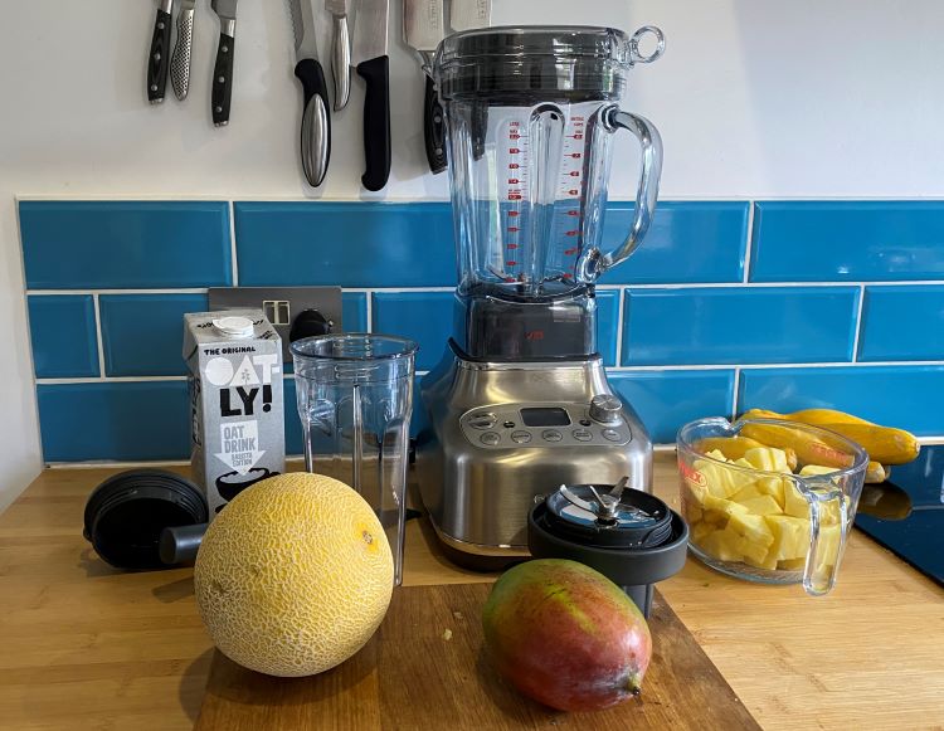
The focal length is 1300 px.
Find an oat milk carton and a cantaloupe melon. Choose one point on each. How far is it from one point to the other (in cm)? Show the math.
Oat milk carton: at (234, 400), depth ≈ 103.1 cm
Cantaloupe melon: at (295, 575), depth ≈ 84.4 cm
Offset in the image plane ≈ 13.1 cm
Depth offset = 103.1 - 84.4 = 18.7 cm
Distance = sqrt(offset in the image plane^2 + depth offset^2) = sqrt(13.1^2 + 18.7^2) = 22.8 cm
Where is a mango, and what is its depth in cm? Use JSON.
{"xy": [565, 636], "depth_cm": 83.0}
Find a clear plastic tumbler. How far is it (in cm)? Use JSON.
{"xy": [360, 419], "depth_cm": 102.3}
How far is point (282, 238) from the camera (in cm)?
121.1
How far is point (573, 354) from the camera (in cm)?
110.2
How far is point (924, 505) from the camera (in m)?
1.180
